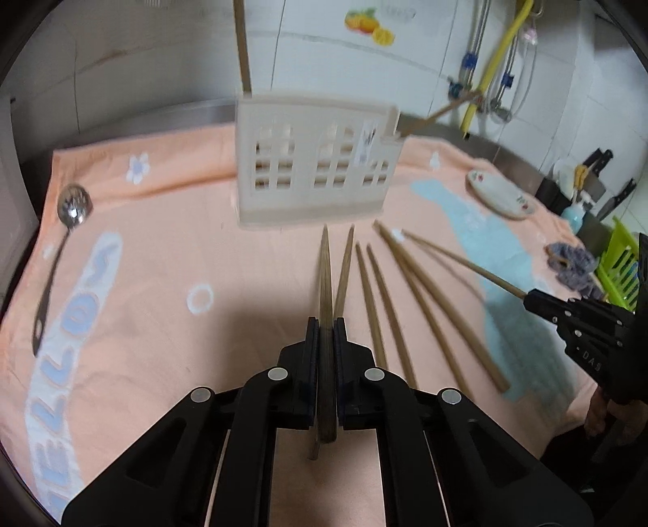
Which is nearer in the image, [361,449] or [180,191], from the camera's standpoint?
[361,449]

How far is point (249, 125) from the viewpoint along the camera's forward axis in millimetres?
187

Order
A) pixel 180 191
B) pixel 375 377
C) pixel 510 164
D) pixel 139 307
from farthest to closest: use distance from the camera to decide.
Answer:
pixel 510 164, pixel 180 191, pixel 139 307, pixel 375 377

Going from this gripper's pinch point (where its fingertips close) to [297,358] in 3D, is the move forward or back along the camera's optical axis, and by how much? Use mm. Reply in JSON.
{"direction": "back", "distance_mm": 41}

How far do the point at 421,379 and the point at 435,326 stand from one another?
0.055 m

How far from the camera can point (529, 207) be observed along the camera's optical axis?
430 mm

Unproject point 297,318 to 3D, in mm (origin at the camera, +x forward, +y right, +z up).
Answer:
(195, -23, -44)

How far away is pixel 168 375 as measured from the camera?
137mm

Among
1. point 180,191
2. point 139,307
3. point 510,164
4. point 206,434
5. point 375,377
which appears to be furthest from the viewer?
point 510,164

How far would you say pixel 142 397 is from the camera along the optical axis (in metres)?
0.120

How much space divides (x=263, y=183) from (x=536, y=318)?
369 millimetres

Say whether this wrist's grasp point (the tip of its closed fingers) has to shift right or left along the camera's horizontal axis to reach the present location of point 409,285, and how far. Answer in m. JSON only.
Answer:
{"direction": "right", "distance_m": 0.083}

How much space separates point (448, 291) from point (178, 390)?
10.39 inches

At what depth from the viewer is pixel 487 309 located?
23.3 cm

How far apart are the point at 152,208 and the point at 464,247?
42.7cm

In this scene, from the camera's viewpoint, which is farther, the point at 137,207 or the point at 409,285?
the point at 137,207

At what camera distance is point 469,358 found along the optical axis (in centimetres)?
18.7

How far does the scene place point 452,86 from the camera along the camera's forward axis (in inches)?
15.08

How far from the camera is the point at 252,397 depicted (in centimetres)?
6.4

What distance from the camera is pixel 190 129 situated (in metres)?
0.276

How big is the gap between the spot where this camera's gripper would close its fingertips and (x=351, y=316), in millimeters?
77

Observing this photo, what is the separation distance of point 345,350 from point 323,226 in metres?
0.209

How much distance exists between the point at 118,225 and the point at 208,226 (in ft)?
0.435

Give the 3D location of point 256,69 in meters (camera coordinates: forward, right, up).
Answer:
(0.276, -0.103, 0.283)

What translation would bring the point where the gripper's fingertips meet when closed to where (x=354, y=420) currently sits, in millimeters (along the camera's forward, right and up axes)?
(-67, 9, -12)

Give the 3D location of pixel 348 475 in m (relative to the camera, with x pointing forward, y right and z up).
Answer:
(0.113, 0.014, -0.133)

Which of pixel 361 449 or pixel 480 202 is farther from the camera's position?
pixel 480 202
